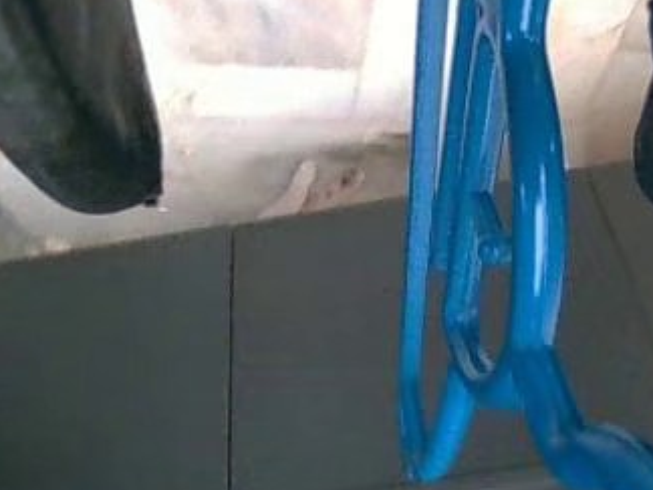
The estimated depth of the spot at (553,146) from the camera is 8.8 cm.
From the lens, the spot at (242,331) is about 70.6 cm away.
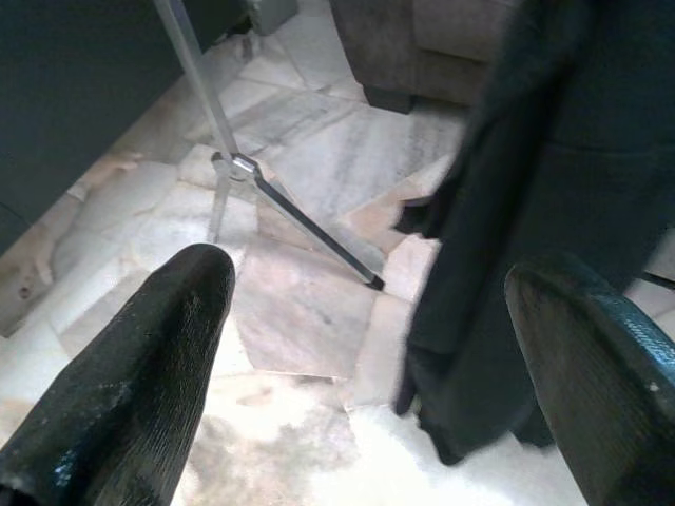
The estimated depth of the spot at (286,357) from the camera is 77.5 cm.
From the lens, the spot at (6,323) is about 89.4 cm away.
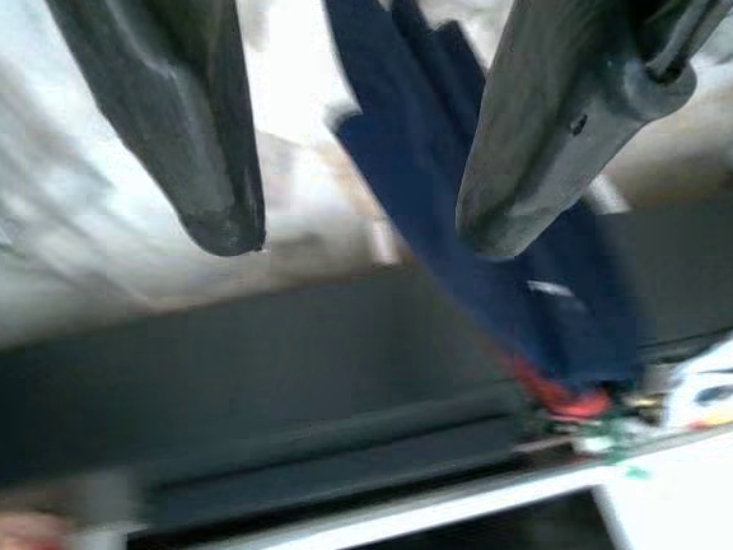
The estimated depth of the spot at (406,396) from the camera is 87.7 cm.
From the lens, the spot at (4,26) is about 78.7 cm away.
